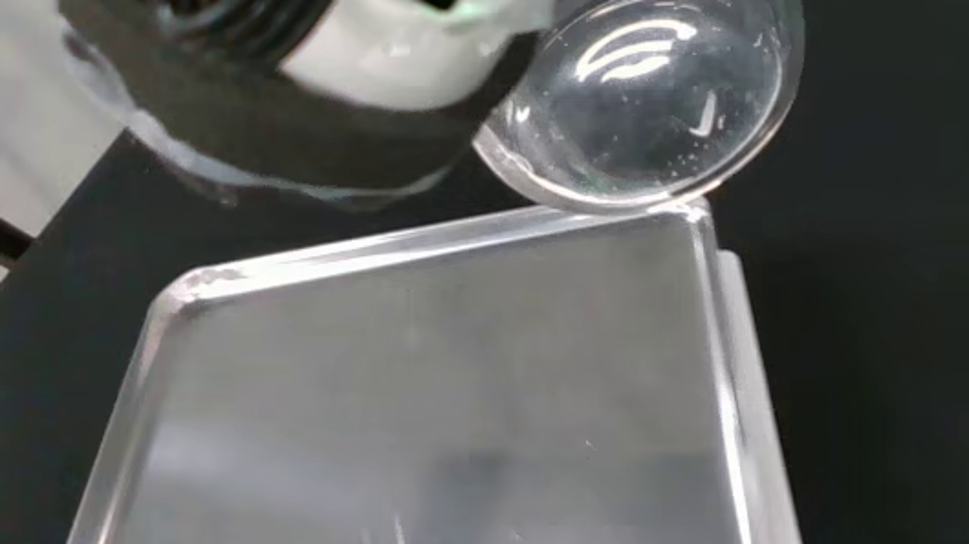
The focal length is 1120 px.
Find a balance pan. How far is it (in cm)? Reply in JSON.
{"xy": [442, 464], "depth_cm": 30.9}
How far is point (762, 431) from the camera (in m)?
0.303
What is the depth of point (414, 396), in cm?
32.9
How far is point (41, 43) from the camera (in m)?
1.244
